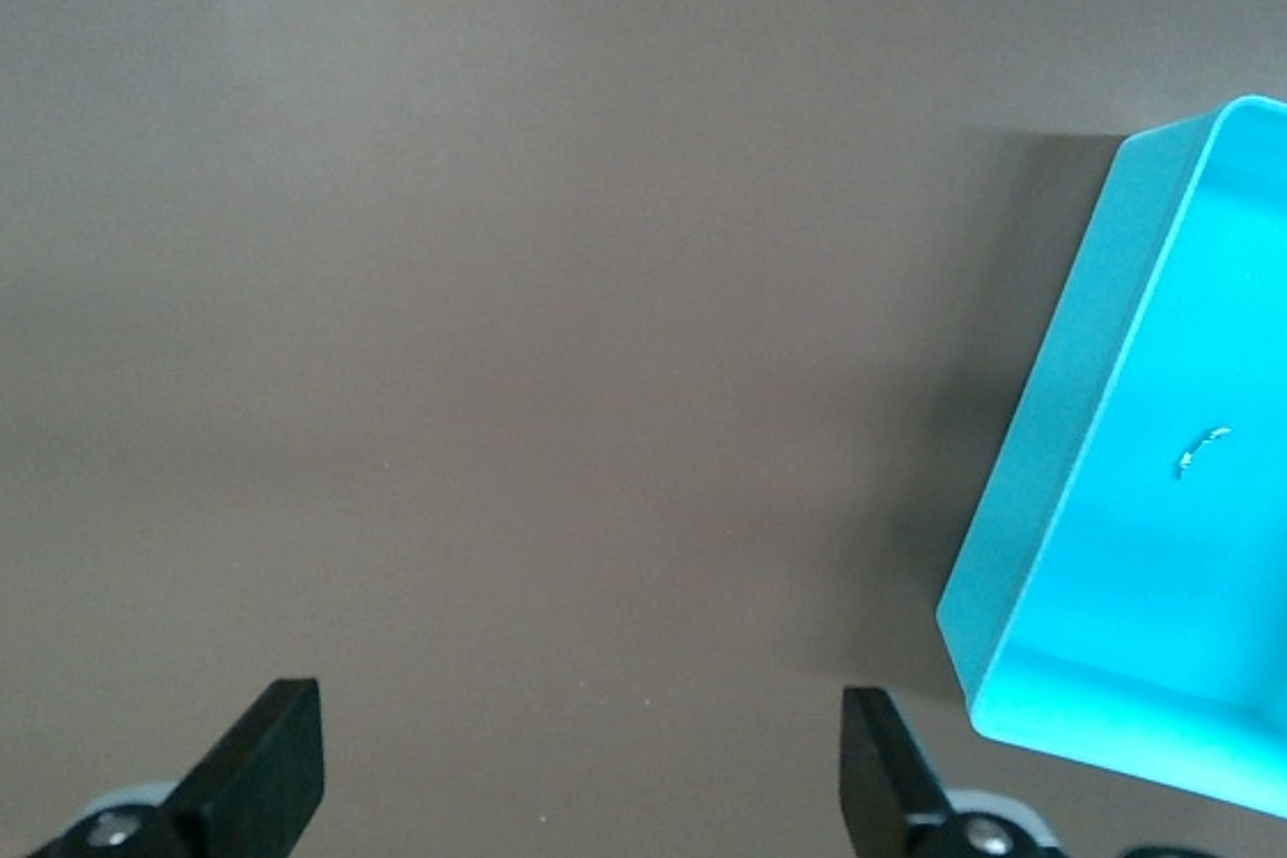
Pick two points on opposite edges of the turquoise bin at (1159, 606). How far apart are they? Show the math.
Physical size ~ 33.0 cm
Edge pixels: (1157, 129), (1157, 781)
Apparent size = 781 - 129 = 652 px
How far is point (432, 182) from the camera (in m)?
0.492
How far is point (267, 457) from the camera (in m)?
0.529
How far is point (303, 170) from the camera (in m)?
0.493
